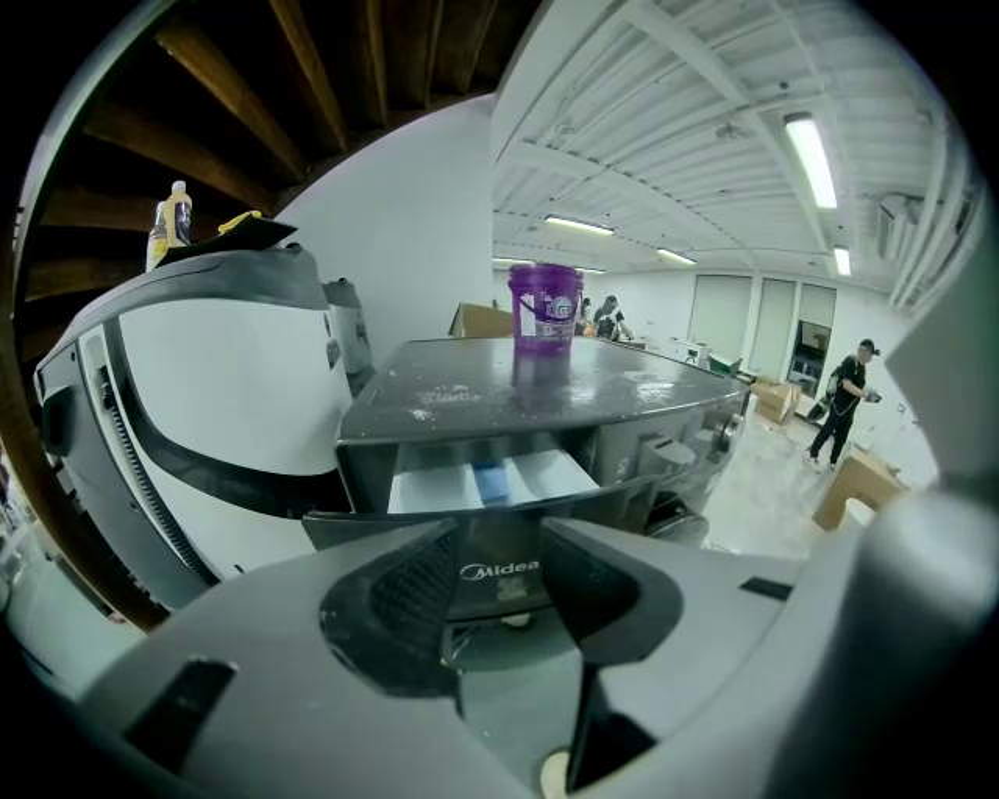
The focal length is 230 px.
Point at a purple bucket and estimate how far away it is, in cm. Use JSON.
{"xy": [547, 289], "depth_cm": 45.4}
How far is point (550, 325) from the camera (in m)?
0.485
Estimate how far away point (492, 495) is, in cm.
19.3
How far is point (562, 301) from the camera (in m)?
0.466
